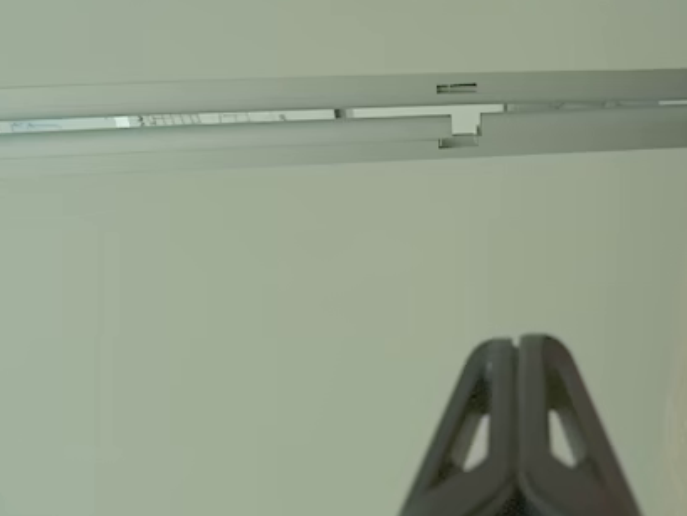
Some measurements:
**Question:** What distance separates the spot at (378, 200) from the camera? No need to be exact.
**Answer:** 30 in.

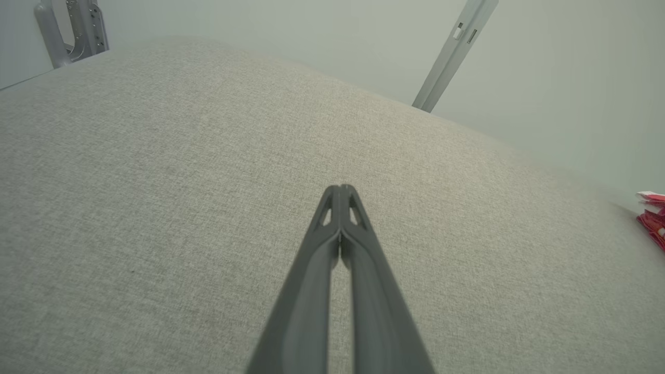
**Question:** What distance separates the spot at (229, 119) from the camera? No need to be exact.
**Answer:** 10 in.

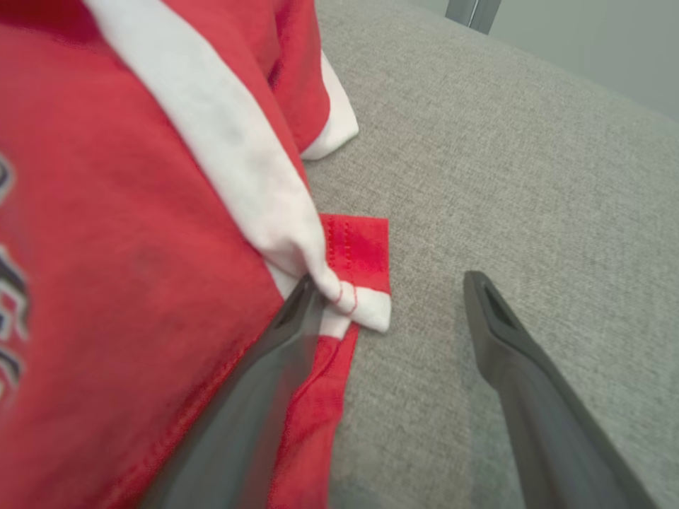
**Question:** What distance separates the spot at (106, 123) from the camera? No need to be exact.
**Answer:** 3 in.

